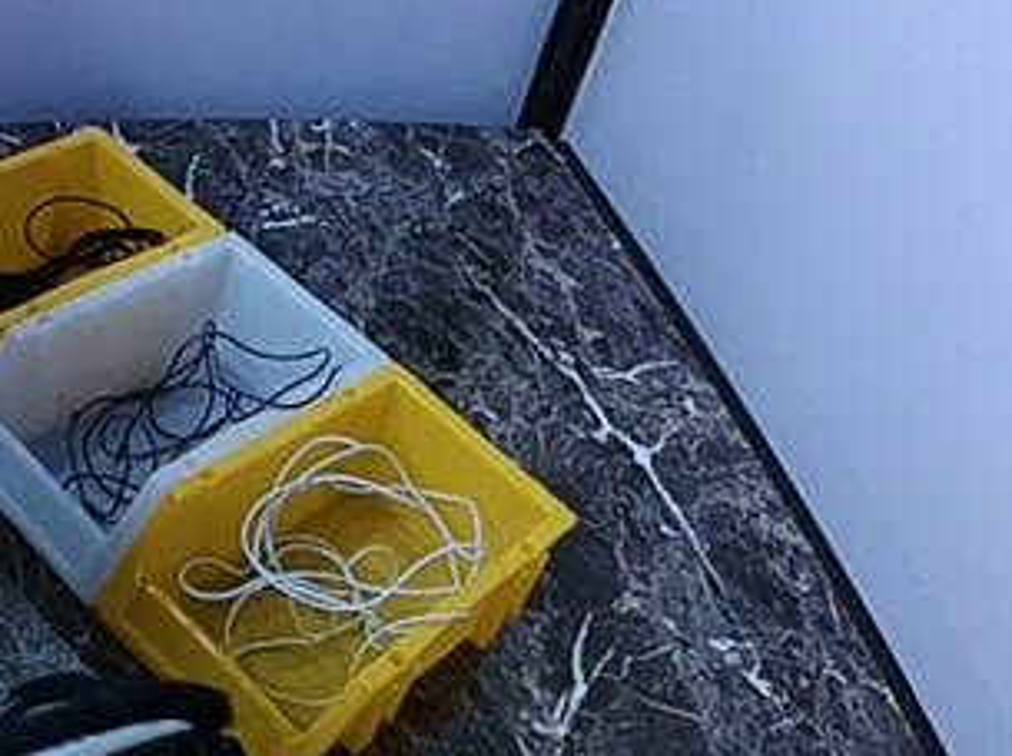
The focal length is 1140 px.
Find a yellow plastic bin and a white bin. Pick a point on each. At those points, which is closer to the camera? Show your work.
Yellow plastic bin: at (174, 631), depth: about 46.0 cm
White bin: at (101, 346), depth: about 54.1 cm
Depths: 46.0 < 54.1
Answer: yellow plastic bin
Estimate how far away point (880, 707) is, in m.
0.595
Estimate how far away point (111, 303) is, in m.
0.528
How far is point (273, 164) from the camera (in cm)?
76.7
